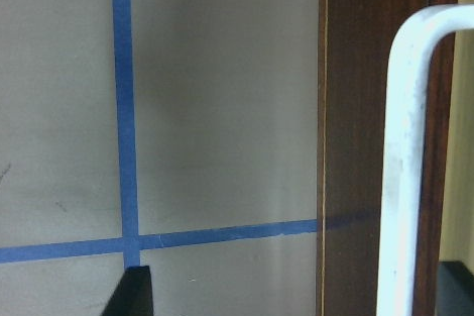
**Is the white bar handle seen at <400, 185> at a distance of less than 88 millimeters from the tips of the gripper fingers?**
yep

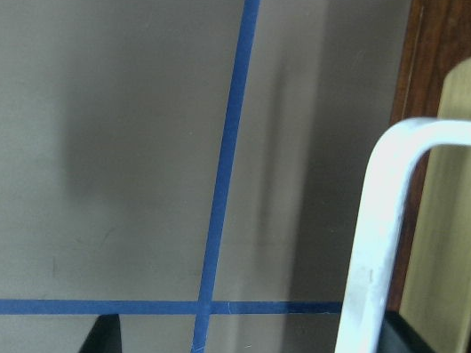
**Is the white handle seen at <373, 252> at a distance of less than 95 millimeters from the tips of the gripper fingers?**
yep

